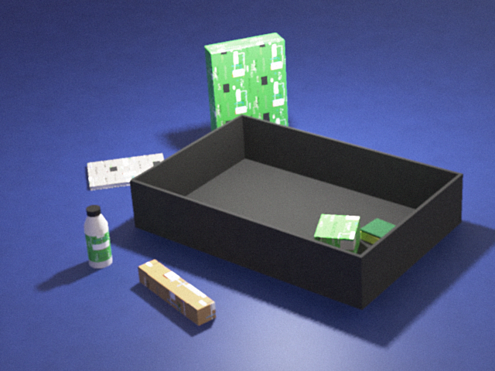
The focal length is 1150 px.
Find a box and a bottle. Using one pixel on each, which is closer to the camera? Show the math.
Box: pixel (247, 79), depth ≈ 274.4 cm
Bottle: pixel (97, 238), depth ≈ 238.2 cm
Depths: 238.2 < 274.4
Closer to the camera: bottle
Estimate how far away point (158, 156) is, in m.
2.84
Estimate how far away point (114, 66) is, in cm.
342.0
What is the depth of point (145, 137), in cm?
297.1
